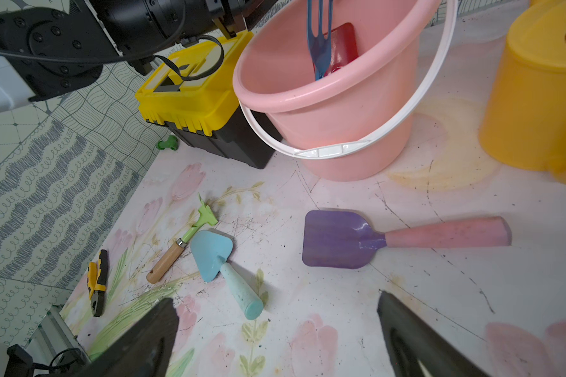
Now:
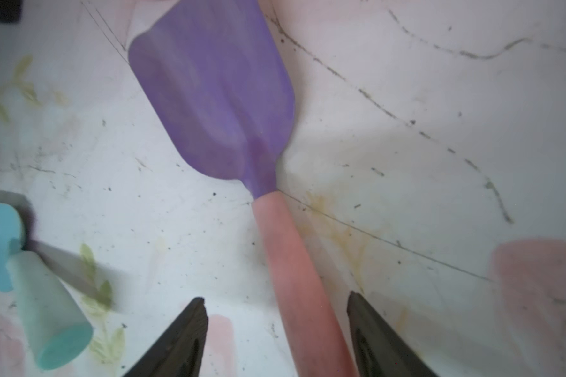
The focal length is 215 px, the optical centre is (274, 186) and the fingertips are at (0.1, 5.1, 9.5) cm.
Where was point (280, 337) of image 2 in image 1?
[365, 347]
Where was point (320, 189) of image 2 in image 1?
[397, 274]
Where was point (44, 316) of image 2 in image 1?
[248, 292]
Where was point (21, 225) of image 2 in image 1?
[231, 250]
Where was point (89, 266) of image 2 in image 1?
[258, 281]
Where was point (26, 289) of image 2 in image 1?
[236, 278]
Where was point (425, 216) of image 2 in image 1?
[450, 300]
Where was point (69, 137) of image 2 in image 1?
[269, 218]
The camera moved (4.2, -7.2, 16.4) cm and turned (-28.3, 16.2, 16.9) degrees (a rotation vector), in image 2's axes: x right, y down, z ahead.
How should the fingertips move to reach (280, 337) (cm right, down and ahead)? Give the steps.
In image 1: (365, 347)
Lens distortion: small
Without the rotation = (365, 347) rotated by (28.3, -16.2, -16.9) degrees = (309, 197)
Disparity in y = 197 - 337 = -140 px
Pixels from centre = 197 - 186 = 11 px
Depth = (focal length * move down - pixels from centre * move ahead) / disparity = (215 * (-7.2) - 11 * 16.4) / (-140) = (-1548 - 180.4) / (-140) = -1728.4 / (-140) = 12.3 cm
Right of the camera ~ 0.3 cm
Down from the camera ~ 8.1 cm
From the fingertips = (right, down, depth) - fingertips = (0.3, 8.1, 12.3) - (0.1, 5.1, 9.5) = (0.2, 3.0, 2.8) cm
Between the fingers? no
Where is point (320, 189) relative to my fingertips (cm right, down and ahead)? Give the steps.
In image 1: (397, 274)
Lens distortion: small, but non-square pixels can throw off triangulation
Estimated depth ~ 10.9 cm
Right of the camera = (x - centre x) * depth / focal length = (320 - 274) * 10.9 / 215 = 2.3 cm
Down from the camera = (y - centre y) * depth / focal length = (189 - 186) * 10.9 / 215 = 0.2 cm
From the fingertips = (right, down, depth) - fingertips = (2.3, 0.2, 10.9) - (0.1, 5.1, 9.5) = (2.2, -4.9, 1.4) cm
Between the fingers? no
